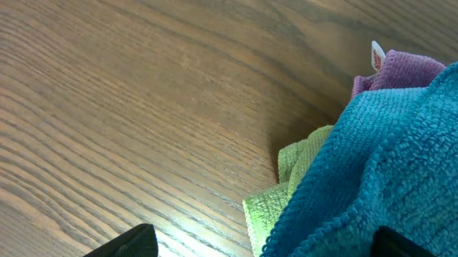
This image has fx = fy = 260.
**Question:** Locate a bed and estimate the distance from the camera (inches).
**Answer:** No bed in view.

